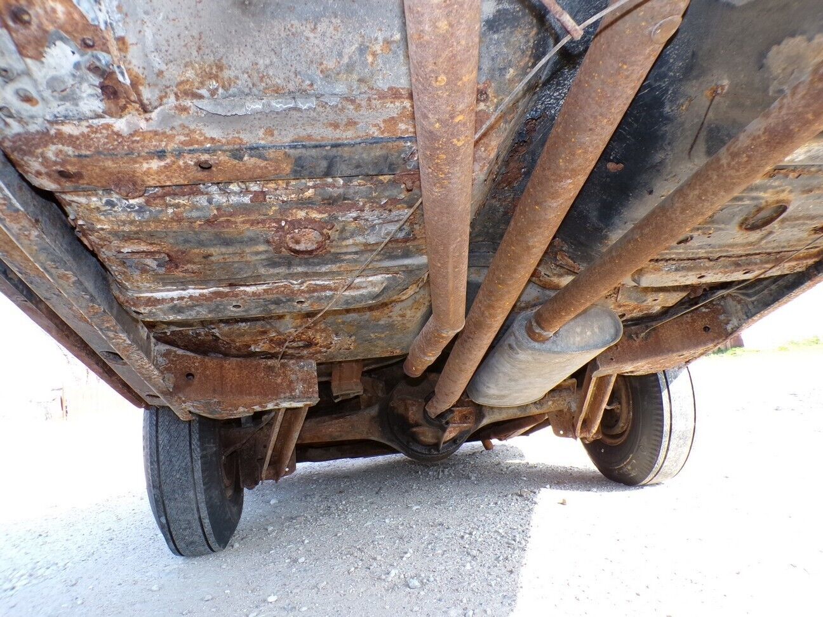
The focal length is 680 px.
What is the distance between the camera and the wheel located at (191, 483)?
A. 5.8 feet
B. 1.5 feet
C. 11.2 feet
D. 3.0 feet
A

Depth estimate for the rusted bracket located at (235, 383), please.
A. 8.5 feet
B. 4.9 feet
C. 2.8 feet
B

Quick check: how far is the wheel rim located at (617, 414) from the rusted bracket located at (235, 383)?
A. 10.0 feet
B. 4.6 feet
B

